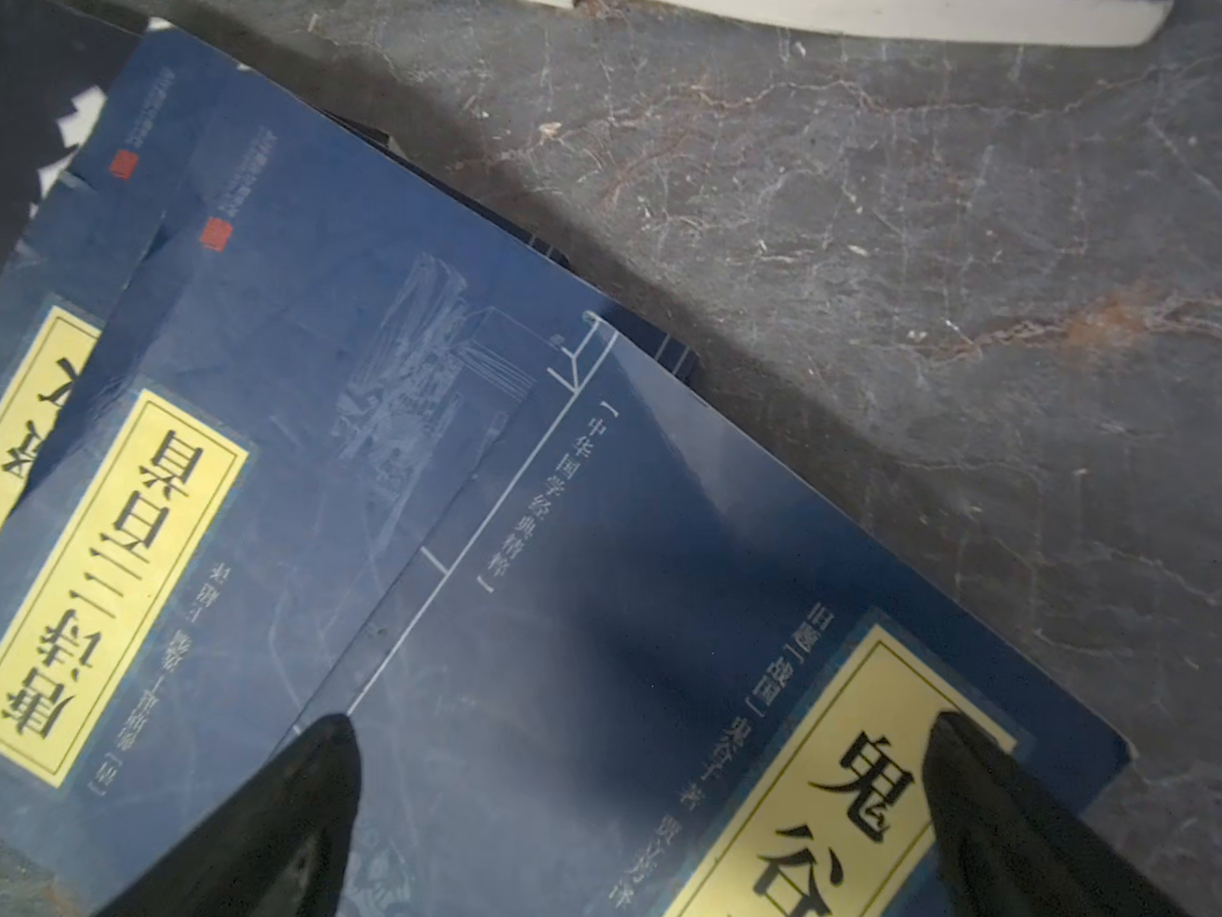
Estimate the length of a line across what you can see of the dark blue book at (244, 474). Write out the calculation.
Physical span: about 18.3 cm
Endpoints: (8, 841), (431, 186)
Span in pixels = sqrt((431 - 8)^2 + (841 - 186)^2) = 780 px
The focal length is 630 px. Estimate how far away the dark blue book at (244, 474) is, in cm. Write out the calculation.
Depth = focal length * physical span / span in pixels = 630 * 18.3 / 780 = 14.8 cm
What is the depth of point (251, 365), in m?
0.155
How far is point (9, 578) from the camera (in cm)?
15.8
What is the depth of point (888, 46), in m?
0.161
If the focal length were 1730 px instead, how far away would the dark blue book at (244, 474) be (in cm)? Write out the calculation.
Depth = focal length * physical span / span in pixels = 1730 * 18.3 / 780 = 40.6 cm
